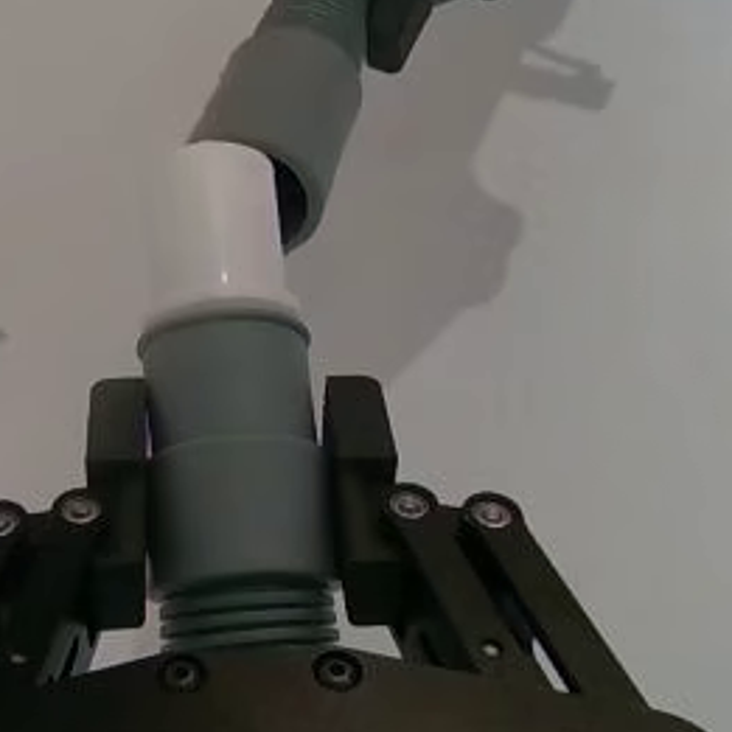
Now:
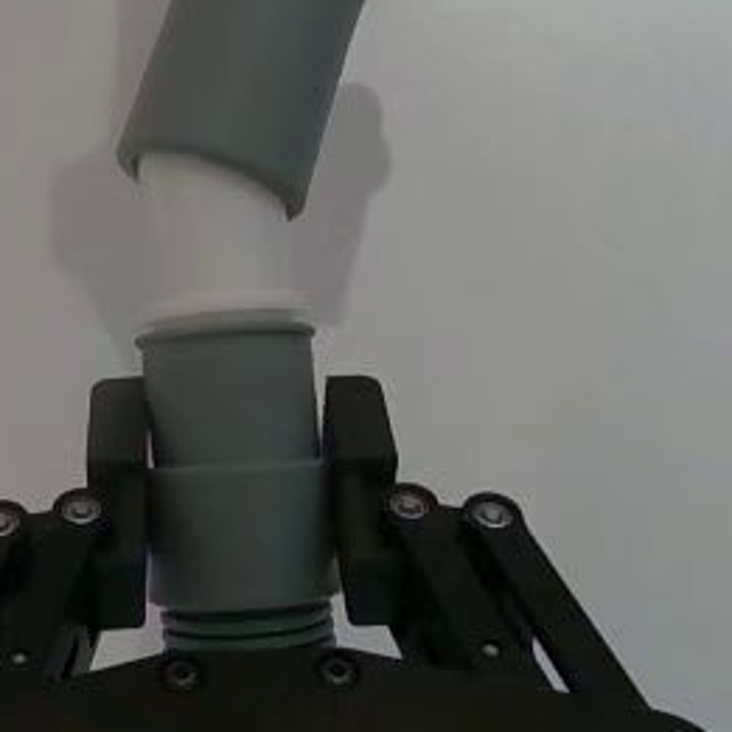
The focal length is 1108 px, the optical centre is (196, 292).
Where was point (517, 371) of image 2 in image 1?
out of view
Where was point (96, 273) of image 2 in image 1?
[352, 334]
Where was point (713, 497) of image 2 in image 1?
out of view
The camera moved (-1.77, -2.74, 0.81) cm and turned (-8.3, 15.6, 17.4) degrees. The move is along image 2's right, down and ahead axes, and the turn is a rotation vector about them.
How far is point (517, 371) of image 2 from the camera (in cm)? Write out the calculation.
Match in image 1: out of view, so can't triangulate
Depth ≈ 27.5 cm
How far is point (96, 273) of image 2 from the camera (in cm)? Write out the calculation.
Match in image 1: (352, 334)
Lens distortion: small
Without the rotation = (352, 334) rotated by (8.3, -15.6, -17.4) degrees = (33, 172)
Parallax in y = 172 − 273 = -101 px
Pixels from centre = 172 − 292 = -120 px
Depth = (focal length × move down − pixels from centre × move ahead) ÷ parallax = (1108 × (-2.74) − (-120) × 0.81) ÷ (-101) = (-3035.92 − (-97.2)) ÷ (-101) = -2938.72 ÷ (-101) = 29.1 cm
